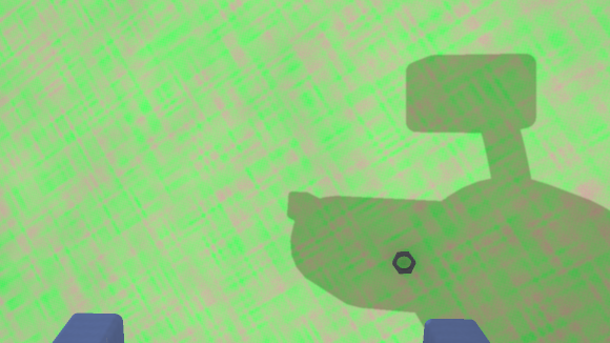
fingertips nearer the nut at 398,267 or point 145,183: nut at 398,267
